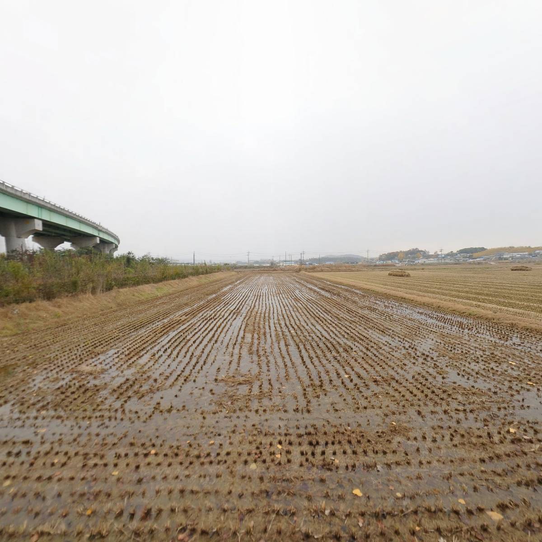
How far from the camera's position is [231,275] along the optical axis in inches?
2557

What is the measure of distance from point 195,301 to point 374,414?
17.2 metres

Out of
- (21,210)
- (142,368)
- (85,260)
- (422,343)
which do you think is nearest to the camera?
(142,368)

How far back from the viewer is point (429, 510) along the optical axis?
111 inches

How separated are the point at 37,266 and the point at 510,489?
19.2 m

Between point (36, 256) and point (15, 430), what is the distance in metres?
14.4

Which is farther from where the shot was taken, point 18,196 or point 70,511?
point 18,196

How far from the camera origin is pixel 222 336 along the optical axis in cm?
1005

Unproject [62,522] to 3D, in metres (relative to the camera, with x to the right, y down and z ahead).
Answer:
(-2.21, 2.66, 2.71)

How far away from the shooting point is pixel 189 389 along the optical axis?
5742mm

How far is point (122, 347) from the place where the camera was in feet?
28.3

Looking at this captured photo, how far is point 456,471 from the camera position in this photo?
3354 mm

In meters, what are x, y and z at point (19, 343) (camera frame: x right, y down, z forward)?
(-8.79, 2.55, 8.97)

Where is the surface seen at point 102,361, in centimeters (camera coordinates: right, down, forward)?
(-485, 261, 741)

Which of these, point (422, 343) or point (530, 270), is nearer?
point (422, 343)

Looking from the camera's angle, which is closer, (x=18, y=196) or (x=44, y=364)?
(x=44, y=364)

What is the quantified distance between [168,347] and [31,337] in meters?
5.71

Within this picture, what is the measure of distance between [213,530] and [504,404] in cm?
561

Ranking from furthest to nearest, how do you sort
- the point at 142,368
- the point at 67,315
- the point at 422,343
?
1. the point at 67,315
2. the point at 422,343
3. the point at 142,368

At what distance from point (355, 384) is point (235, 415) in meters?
2.87

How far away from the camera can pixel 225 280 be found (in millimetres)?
47156

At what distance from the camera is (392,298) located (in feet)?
66.2

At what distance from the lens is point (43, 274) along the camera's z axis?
44.7ft
